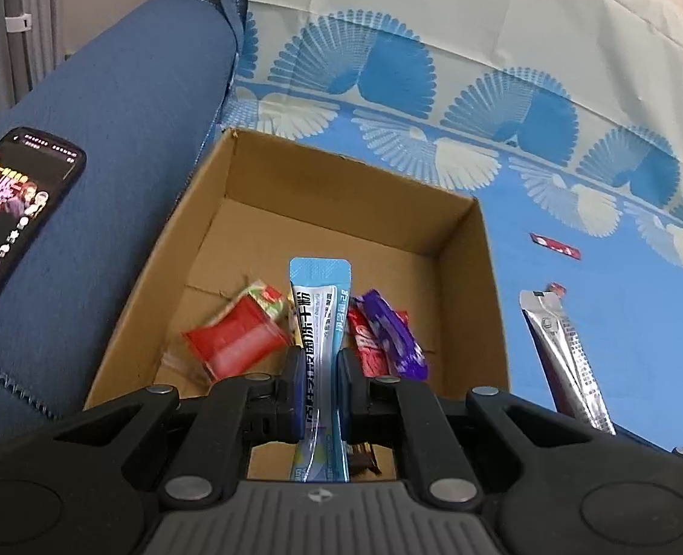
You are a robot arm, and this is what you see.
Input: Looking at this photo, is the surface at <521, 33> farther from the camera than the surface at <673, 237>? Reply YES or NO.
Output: NO
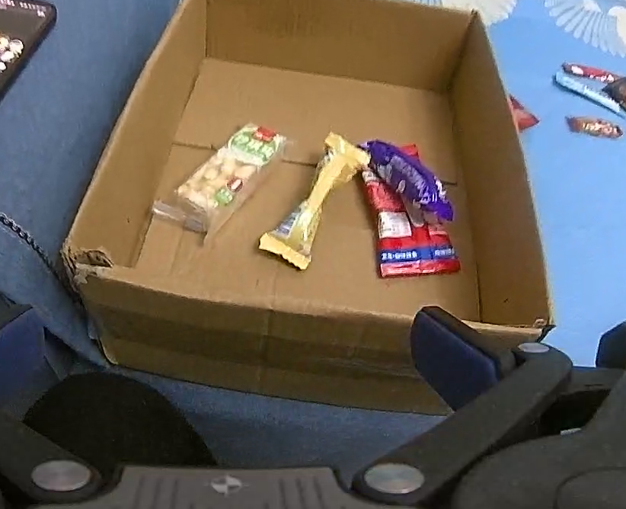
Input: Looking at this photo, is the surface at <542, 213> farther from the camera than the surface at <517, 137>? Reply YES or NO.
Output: YES
